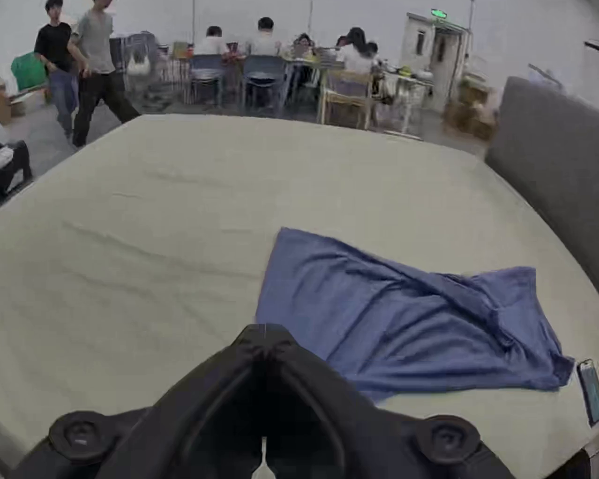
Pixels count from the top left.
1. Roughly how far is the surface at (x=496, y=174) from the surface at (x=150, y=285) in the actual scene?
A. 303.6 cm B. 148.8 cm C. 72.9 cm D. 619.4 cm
B. 148.8 cm
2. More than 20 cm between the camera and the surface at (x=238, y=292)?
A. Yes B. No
A. Yes
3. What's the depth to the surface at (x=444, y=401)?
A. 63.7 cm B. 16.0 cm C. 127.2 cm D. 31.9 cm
D. 31.9 cm
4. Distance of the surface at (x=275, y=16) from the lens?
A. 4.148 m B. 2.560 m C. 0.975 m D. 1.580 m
A. 4.148 m
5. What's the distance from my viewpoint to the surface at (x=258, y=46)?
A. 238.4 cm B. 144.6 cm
A. 238.4 cm
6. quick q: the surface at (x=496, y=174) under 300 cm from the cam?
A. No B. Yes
B. Yes
